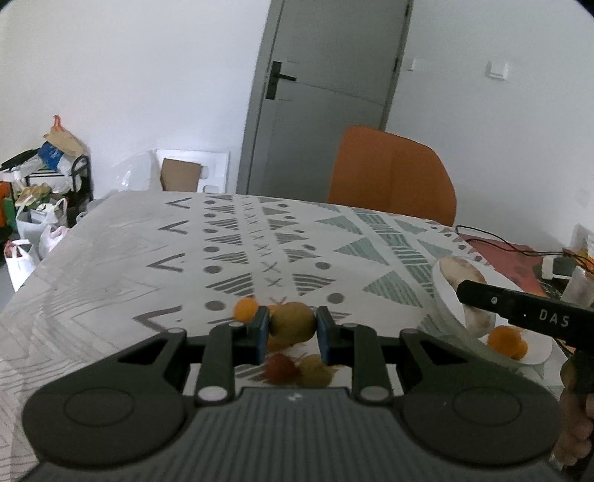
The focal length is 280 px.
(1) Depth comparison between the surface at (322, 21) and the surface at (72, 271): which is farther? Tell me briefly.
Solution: The surface at (322, 21), by depth.
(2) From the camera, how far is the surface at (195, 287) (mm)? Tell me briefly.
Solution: Estimated at 257 mm.
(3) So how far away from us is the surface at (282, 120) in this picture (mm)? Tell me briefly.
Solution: 1506 mm, roughly.
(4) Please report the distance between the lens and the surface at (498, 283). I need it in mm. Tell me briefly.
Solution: Approximately 336 mm.
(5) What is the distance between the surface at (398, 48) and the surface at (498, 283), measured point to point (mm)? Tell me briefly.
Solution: Somewhere around 1736 mm.
